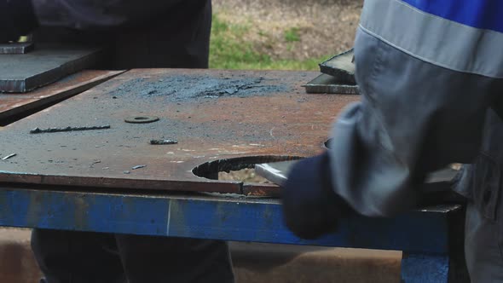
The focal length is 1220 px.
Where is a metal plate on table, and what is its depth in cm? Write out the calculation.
Pixel: (330, 86)
Edge pixels: (303, 85), (357, 89)
Apparent size = √((357 - 303)² + (89 - 85)²) = 54 px
Physical size ≈ 12.4 cm
Depth = focal length × physical size / apparent size = 1220 × 12.4 / 54 = 280.1 cm
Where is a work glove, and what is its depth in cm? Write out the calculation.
Pixel: (312, 199)
Edge pixels: (309, 158), (314, 238)
Apparent size = √((314 - 309)² + (238 - 158)²) = 80 px
Physical size ≈ 12.6 cm
Depth = focal length × physical size / apparent size = 1220 × 12.6 / 80 = 192.2 cm
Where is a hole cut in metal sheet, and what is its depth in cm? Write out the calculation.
Pixel: (237, 168)
Edge pixels: (193, 173), (300, 158)
Apparent size = √((300 - 193)² + (173 - 158)²) = 108 px
Physical size ≈ 19.4 cm
Depth = focal length × physical size / apparent size = 1220 × 19.4 / 108 = 219.1 cm
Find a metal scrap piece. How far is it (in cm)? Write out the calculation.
Pixel: (67, 129)
Edge pixels: (30, 131), (109, 126)
Apparent size = √((109 - 30)² + (131 - 126)²) = 79 px
Physical size ≈ 15.7 cm
Depth = focal length × physical size / apparent size = 1220 × 15.7 / 79 = 242.5 cm
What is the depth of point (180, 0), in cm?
311.8
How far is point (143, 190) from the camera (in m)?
2.086
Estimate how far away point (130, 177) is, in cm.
208.2
